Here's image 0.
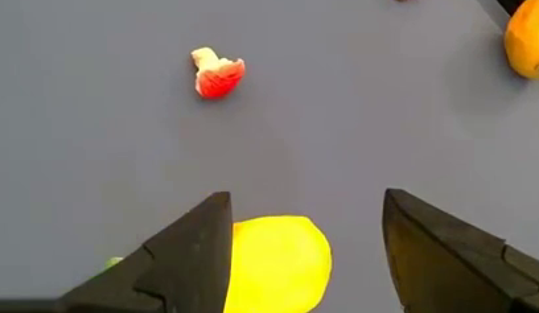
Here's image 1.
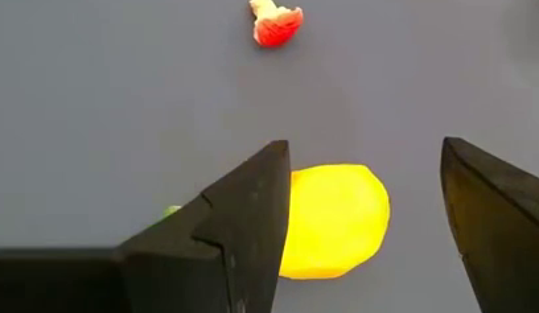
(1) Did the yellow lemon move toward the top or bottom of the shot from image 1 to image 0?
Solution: Bottom.
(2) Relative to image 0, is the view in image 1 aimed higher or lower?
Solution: Lower.
